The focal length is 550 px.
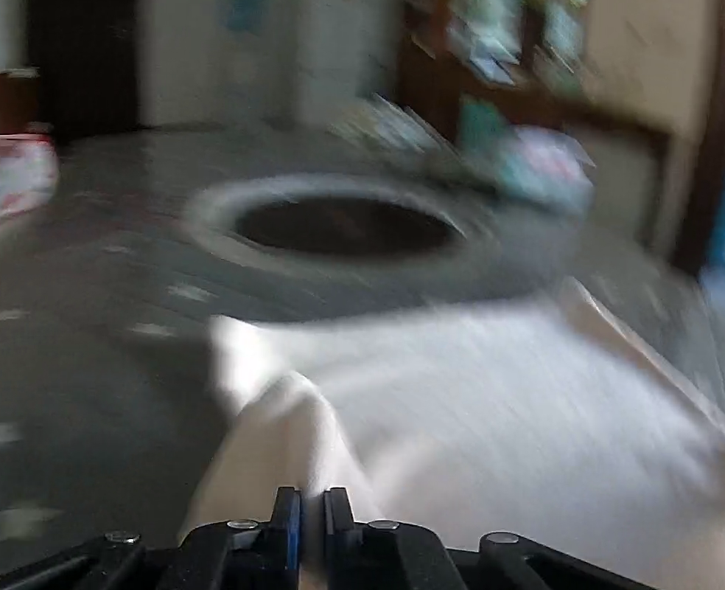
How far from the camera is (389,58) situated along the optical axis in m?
4.348

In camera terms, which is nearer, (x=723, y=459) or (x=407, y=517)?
(x=407, y=517)

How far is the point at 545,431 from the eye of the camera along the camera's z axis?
0.863 feet

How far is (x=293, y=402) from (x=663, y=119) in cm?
245.6

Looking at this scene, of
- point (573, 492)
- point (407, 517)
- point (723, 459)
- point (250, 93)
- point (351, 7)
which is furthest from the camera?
point (250, 93)

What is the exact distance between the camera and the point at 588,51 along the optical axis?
7.886 ft

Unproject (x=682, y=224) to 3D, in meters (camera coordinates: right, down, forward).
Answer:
(1.367, -0.339, 2.043)

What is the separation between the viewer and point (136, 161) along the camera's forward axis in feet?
2.459

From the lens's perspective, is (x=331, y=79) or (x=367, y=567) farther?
(x=331, y=79)

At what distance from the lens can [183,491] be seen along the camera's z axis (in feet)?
0.687

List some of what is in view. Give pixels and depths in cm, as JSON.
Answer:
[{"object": "garment", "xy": [492, 403], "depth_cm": 28.1}]

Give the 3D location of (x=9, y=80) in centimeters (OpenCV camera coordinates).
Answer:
(-238.3, -159.5, 303.1)

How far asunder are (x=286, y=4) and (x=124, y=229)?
4.121 metres

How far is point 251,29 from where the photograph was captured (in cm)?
392.9

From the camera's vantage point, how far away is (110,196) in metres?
0.584

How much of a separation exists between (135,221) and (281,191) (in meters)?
0.185

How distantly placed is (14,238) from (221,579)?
0.512 meters

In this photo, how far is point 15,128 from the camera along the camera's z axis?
3147mm
